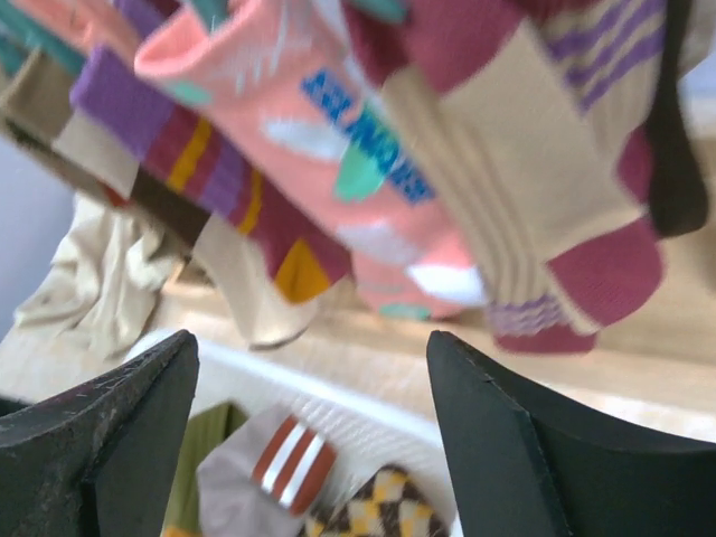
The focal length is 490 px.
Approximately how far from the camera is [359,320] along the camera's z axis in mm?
446

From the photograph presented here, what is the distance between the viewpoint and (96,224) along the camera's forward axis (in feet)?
2.20

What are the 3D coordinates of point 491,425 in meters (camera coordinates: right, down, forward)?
(0.027, 0.031, 0.098)

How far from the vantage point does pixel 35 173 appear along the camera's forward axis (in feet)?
2.57

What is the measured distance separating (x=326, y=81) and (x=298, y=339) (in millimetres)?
375

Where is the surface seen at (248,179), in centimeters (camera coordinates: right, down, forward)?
(-6.2, -5.1, 27.3)

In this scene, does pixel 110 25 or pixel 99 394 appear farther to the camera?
pixel 110 25

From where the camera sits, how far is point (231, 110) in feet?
0.65

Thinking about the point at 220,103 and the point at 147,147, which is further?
the point at 147,147

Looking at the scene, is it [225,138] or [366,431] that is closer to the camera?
[225,138]

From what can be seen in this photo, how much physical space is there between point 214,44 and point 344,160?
75 millimetres

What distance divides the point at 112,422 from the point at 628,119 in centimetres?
23.0

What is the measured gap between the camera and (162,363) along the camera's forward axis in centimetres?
11.3

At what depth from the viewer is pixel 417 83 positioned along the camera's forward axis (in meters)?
0.18

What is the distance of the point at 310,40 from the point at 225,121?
0.06 m

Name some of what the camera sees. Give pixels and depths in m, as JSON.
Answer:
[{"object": "pink sock", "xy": [347, 147], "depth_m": 0.211}]

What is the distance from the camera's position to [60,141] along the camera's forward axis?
0.23m

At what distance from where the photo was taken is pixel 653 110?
0.24 m
